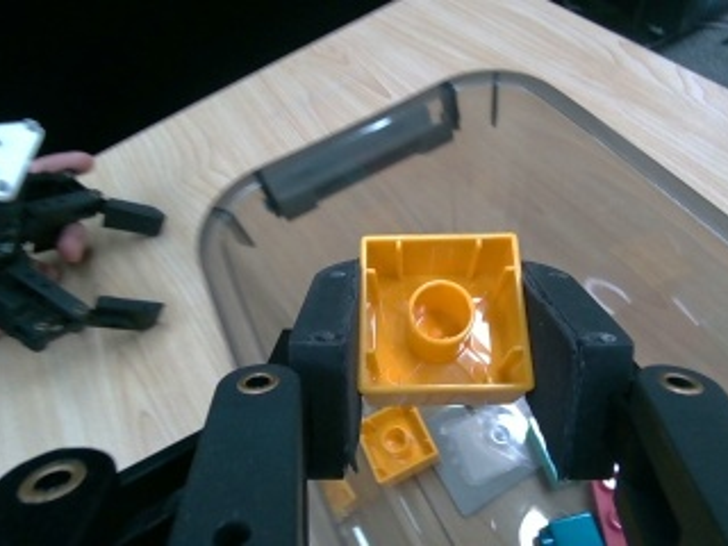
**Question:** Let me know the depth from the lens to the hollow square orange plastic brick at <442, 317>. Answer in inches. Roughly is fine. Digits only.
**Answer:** 4

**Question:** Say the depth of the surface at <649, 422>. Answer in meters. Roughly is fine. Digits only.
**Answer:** 0.06

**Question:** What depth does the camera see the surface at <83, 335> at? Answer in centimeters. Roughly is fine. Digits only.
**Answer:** 35

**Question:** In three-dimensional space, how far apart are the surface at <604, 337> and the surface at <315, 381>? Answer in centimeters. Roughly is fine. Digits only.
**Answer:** 4

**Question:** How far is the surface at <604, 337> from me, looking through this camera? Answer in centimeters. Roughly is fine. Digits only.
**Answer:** 7

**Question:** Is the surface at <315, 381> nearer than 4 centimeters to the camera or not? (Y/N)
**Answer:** N

